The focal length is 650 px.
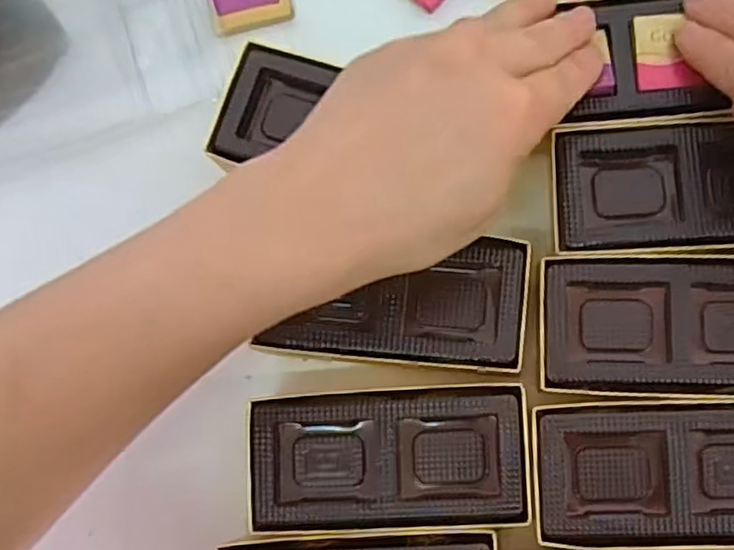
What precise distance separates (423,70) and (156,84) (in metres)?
0.18

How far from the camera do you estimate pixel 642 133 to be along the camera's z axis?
268mm

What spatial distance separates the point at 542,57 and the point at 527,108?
4.3cm

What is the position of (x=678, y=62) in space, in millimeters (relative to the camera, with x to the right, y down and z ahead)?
(133, -90, 270)

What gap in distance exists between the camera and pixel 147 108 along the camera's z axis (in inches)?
13.79

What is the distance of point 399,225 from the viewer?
0.725 feet

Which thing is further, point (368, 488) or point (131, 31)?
point (131, 31)

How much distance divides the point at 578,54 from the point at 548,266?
8.8 cm

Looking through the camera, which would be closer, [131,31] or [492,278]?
[492,278]

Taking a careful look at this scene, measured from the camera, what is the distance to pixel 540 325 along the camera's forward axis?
25.6cm

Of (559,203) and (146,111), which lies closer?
(559,203)

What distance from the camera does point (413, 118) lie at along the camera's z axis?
217 mm

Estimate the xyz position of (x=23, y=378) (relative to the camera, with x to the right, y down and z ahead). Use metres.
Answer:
(-0.099, 0.032, 0.210)

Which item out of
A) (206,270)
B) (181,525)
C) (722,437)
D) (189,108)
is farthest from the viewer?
(189,108)

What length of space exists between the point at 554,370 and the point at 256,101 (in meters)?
0.18

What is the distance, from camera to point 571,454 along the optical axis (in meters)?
0.25

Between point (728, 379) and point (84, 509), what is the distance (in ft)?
0.94

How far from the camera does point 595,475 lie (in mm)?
244

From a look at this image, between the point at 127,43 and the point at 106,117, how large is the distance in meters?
0.04

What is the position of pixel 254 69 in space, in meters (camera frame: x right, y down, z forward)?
(-0.046, -0.089, 0.314)

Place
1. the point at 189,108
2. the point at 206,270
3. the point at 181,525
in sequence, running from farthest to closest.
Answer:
1. the point at 189,108
2. the point at 181,525
3. the point at 206,270

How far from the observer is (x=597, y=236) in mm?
267

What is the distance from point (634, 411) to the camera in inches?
9.70
